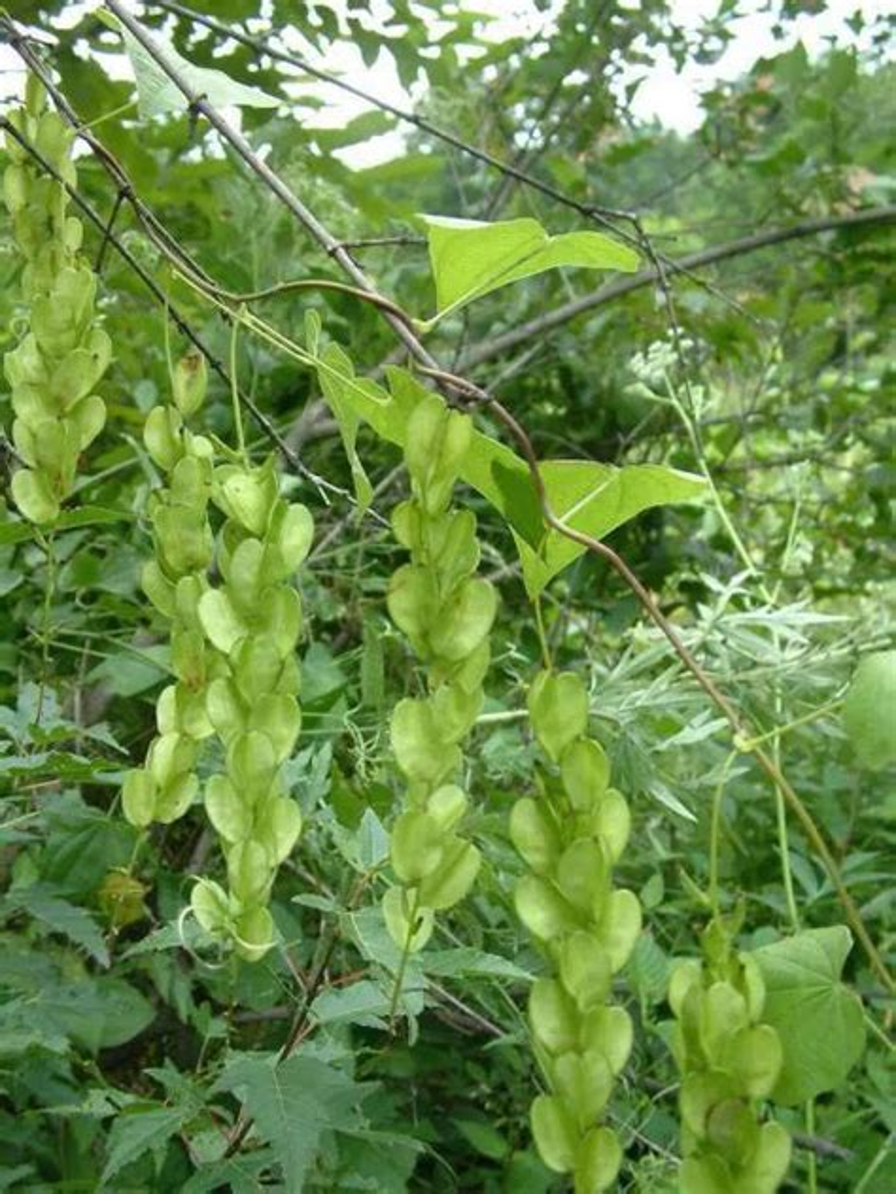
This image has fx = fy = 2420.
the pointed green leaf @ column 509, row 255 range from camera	60 cm
